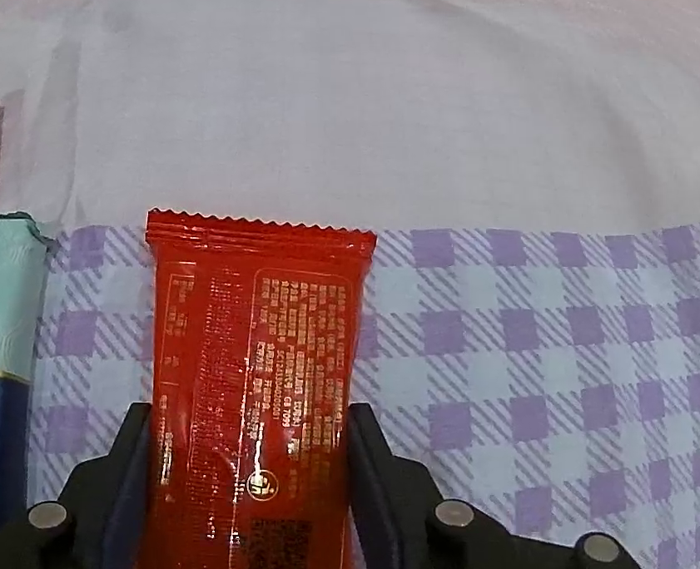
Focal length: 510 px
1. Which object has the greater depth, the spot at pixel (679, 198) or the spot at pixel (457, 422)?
the spot at pixel (679, 198)
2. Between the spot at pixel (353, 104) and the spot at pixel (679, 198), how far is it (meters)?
0.139 m
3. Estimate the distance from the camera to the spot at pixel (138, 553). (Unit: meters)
0.089 m
